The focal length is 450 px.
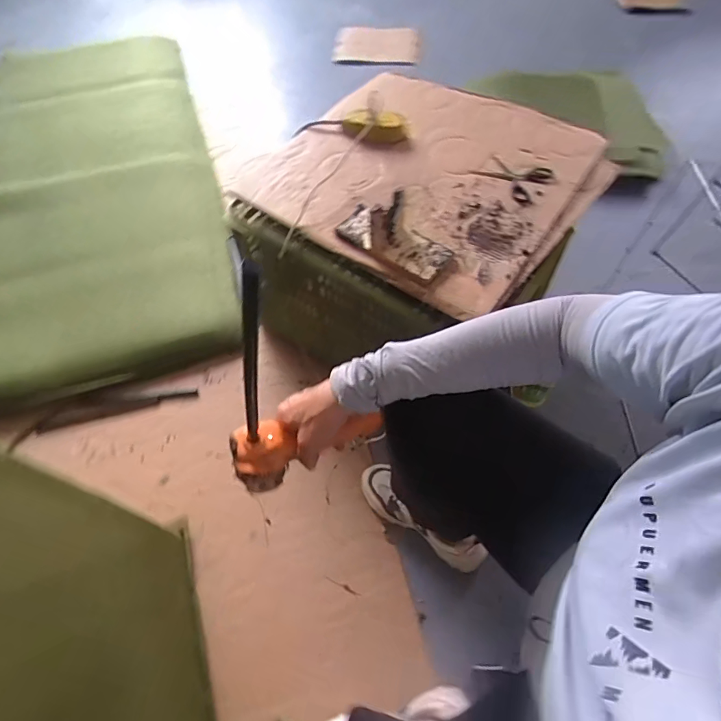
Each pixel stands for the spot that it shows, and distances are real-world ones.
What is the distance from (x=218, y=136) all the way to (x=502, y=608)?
4.864 feet

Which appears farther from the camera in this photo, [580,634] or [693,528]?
[580,634]

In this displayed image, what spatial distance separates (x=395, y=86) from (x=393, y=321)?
0.594 m

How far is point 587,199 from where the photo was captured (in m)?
0.809

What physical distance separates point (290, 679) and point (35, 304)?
39.99 inches

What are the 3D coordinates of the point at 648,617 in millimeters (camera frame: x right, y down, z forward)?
(180, 160, 279)

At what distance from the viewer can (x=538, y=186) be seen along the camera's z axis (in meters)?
0.820

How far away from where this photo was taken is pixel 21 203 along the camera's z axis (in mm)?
1322

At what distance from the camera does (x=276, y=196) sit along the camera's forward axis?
82.0 cm

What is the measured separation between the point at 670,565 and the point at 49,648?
0.764 meters

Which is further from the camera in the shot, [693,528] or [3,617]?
[3,617]

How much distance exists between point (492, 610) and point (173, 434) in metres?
0.714

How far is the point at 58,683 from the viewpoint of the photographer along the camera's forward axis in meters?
0.600

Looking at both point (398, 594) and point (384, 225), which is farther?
point (398, 594)

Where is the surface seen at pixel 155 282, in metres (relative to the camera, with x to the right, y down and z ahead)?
(-0.506, -0.194, 1.103)

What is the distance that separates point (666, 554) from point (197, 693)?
0.714 m

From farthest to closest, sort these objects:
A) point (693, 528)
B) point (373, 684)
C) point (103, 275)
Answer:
point (103, 275), point (373, 684), point (693, 528)

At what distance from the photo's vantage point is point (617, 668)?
267mm

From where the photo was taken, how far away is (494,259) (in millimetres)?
743

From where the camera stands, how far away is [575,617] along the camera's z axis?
1.071ft

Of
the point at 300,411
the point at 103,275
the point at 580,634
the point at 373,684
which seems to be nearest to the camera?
the point at 580,634

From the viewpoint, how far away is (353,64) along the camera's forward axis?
1668 mm

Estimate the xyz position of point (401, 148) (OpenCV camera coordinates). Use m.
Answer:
(0.082, -0.425, 0.893)
